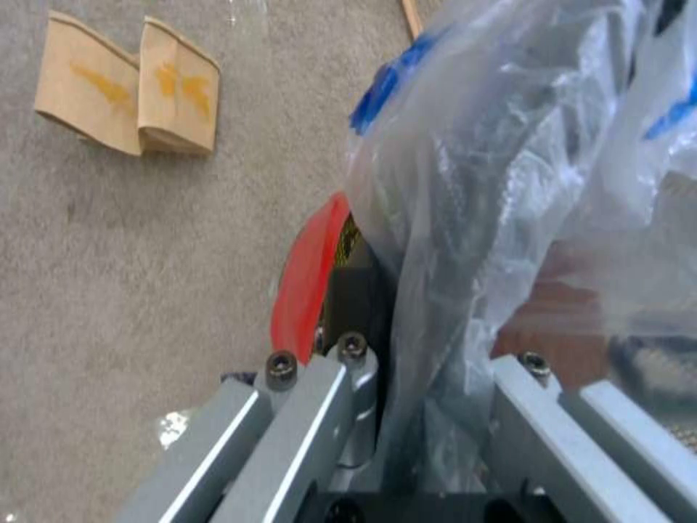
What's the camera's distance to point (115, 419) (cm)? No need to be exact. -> 35 cm.
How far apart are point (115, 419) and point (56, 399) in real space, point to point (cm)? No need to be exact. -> About 5 cm.
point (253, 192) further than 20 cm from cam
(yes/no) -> yes
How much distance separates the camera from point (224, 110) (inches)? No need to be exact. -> It's 16 in away.
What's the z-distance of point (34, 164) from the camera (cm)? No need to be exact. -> 35 cm from the camera.
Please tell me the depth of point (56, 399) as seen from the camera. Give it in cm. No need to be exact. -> That's 34 cm.
